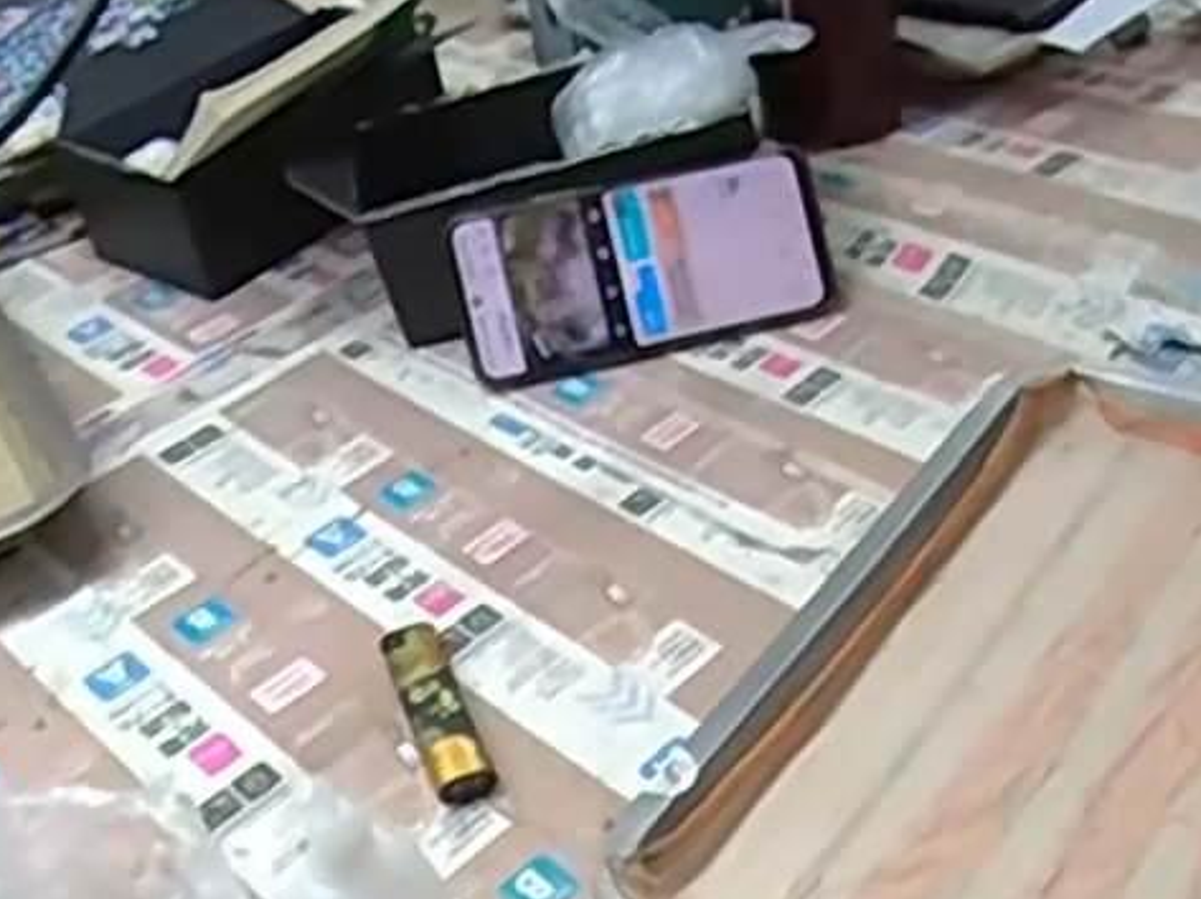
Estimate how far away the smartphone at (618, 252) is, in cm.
67.8
